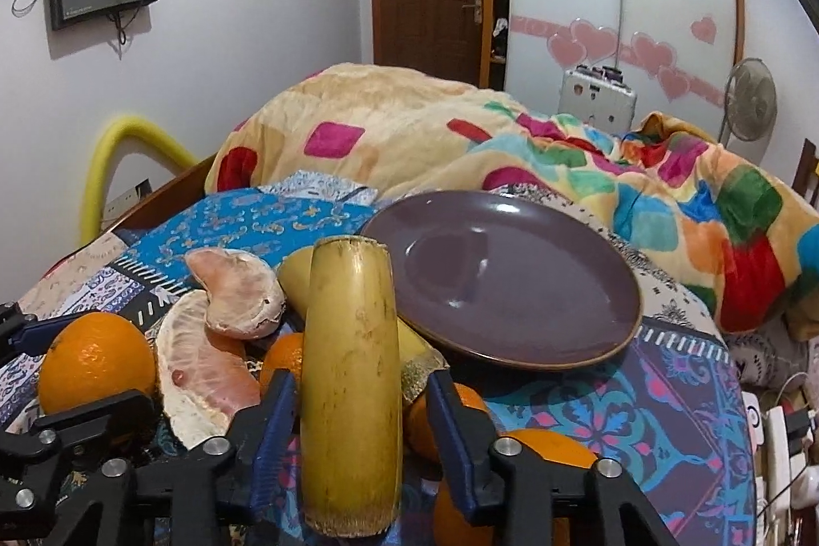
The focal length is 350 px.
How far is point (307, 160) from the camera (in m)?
0.54
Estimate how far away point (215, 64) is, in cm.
119.5
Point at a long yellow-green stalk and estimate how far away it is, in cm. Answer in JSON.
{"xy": [350, 401], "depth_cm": 10.5}
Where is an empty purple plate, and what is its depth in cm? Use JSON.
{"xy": [512, 281], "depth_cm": 21.6}
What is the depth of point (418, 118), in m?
0.55
